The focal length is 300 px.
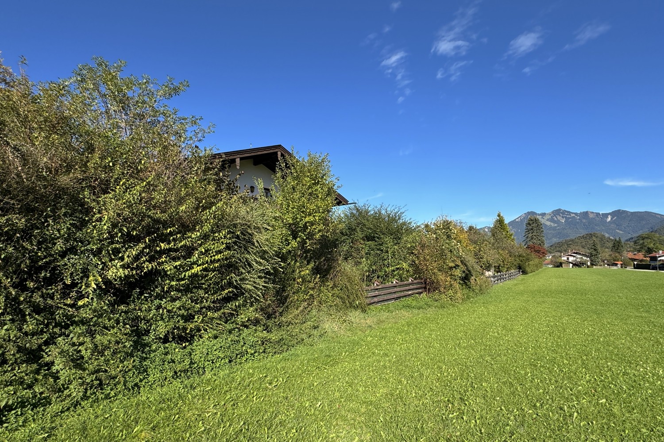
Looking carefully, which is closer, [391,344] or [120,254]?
[120,254]

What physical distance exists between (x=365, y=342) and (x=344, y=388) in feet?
8.63

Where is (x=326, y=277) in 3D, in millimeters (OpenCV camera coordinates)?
(-171, 1893, 10031)

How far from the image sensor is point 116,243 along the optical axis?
4.45 m

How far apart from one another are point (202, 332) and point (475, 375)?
4772mm

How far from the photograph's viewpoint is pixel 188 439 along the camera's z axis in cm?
331

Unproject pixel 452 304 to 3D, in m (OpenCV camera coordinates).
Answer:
(5.26, 3.63, 13.00)

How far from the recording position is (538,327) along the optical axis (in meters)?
8.59

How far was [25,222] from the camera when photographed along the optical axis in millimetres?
3836

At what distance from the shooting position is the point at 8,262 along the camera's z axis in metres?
3.65

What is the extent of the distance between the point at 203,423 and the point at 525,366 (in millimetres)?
5394

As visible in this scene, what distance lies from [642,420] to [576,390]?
84 cm

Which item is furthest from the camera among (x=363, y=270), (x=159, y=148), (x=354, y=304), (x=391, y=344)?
(x=363, y=270)

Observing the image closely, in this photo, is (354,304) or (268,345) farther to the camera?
(354,304)

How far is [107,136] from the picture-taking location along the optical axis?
4867 millimetres

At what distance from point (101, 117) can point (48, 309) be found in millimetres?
4862

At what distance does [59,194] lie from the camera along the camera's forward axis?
4.18 meters

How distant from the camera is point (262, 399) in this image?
423 centimetres

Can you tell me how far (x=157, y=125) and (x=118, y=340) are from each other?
642 centimetres

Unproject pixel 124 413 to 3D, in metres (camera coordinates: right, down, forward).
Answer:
(-2.59, 2.41, 3.72)

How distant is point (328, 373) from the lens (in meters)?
5.21

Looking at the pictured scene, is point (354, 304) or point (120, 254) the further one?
point (354, 304)

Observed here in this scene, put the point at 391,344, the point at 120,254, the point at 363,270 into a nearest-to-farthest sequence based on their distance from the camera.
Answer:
the point at 120,254 < the point at 391,344 < the point at 363,270
